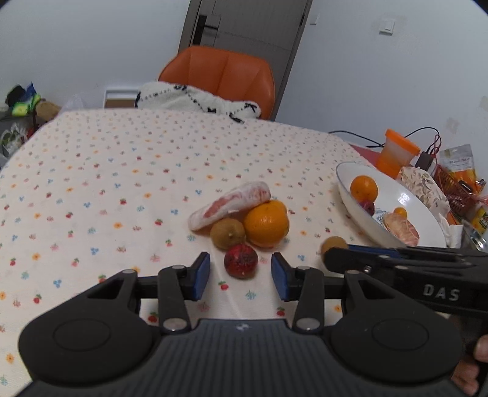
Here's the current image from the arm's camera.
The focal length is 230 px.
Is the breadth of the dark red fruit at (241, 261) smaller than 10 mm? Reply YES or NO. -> NO
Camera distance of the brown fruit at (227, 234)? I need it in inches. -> 7
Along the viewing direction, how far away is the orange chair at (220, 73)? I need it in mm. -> 837
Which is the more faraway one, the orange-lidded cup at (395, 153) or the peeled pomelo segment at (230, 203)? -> orange-lidded cup
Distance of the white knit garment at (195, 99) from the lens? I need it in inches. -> 30
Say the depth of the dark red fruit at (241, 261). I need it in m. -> 0.16
